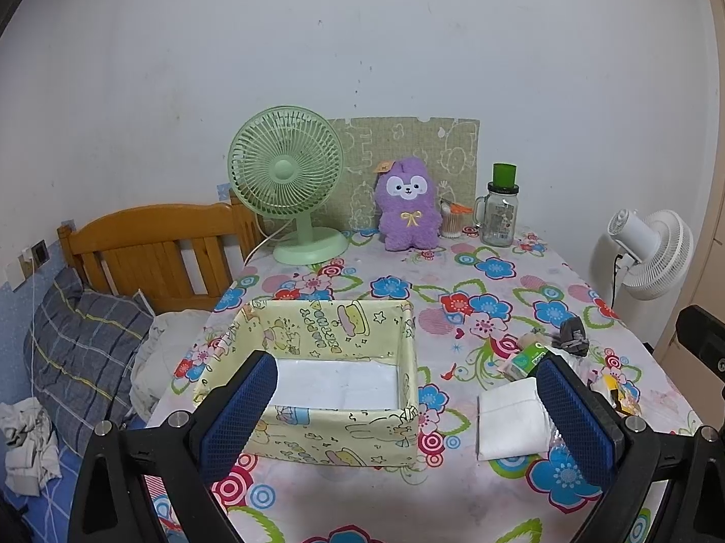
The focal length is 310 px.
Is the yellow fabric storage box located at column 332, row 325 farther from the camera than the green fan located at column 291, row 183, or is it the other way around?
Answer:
My answer is the green fan.
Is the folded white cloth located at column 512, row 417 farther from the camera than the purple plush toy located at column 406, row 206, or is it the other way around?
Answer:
My answer is the purple plush toy.
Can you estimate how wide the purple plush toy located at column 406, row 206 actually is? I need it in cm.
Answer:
Just about 12.8 centimeters.
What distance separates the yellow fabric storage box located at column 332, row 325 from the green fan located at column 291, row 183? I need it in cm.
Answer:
~29.7 centimeters
